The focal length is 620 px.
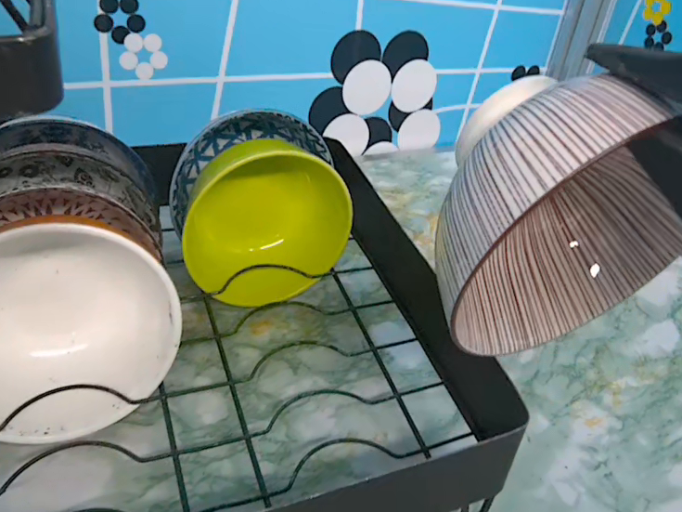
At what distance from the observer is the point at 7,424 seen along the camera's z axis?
331mm

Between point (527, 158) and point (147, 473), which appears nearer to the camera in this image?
point (527, 158)

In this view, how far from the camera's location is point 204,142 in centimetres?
39.9

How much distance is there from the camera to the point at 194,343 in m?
0.409

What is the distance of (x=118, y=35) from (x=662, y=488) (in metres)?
0.493

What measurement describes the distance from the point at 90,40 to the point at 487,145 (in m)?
0.409

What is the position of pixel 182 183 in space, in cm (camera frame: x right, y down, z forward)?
(-10.1, -4.5, 40.3)

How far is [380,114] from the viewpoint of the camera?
657mm

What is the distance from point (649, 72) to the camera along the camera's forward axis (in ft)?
0.540

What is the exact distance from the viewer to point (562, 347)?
1.519 ft

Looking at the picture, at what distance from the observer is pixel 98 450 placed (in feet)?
1.135

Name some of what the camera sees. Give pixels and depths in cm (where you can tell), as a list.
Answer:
- lime green bowl [263,227]: 44.6 cm
- ribbed bowl [542,227]
- white bowl [41,324]: 35.0 cm

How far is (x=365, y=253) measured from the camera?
0.467 m

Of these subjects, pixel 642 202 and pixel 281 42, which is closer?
pixel 642 202

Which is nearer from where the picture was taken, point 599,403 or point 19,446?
point 19,446

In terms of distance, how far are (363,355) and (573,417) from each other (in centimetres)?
14.4

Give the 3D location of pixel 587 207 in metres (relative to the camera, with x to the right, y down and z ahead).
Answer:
(0.090, -0.017, 0.222)
